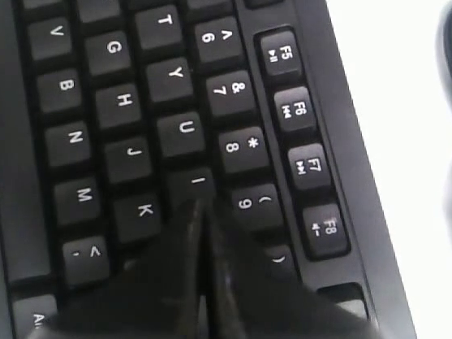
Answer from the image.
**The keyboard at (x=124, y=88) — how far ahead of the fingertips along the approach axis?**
about 33 millimeters

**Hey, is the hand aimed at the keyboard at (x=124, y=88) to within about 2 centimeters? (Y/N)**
N

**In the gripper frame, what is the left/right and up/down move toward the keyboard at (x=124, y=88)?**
left 27 millimeters, then up 41 millimeters

